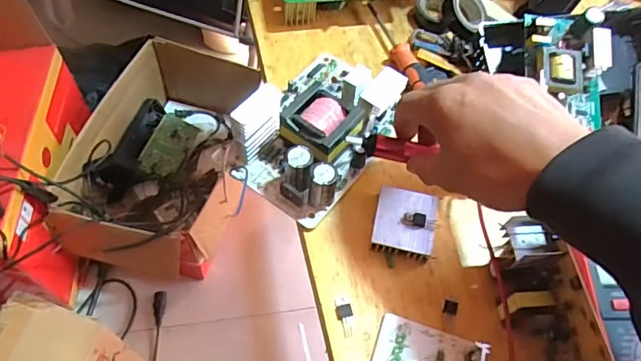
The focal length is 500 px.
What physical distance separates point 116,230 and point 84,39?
2.087 feet

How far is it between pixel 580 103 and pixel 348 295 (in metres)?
0.274

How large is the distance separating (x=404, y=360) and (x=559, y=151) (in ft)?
0.571

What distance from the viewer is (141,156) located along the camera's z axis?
989 mm

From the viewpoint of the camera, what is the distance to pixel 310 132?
39.2cm

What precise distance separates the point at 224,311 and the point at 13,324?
44.4 cm

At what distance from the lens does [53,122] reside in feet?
2.762

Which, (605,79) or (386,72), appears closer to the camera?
(386,72)

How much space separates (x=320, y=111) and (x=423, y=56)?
0.148m

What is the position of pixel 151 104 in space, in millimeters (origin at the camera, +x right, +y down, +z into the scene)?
(-349, -156, 1019)

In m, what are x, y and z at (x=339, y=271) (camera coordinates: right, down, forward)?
(0.014, 0.070, 0.382)

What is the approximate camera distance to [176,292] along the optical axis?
3.006 ft

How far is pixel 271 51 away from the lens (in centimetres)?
49.9

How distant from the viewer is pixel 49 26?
1124mm

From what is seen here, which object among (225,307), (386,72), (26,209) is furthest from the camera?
(225,307)

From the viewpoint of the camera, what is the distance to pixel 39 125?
79.3cm

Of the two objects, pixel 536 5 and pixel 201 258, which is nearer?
pixel 536 5

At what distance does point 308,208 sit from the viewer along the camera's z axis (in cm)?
40.5

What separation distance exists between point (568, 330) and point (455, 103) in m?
0.172

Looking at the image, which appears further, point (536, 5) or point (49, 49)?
point (49, 49)

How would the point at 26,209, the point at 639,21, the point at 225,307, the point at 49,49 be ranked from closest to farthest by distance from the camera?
the point at 639,21
the point at 26,209
the point at 49,49
the point at 225,307

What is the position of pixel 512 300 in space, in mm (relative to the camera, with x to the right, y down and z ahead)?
(134, 84, 347)

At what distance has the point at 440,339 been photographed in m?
0.354
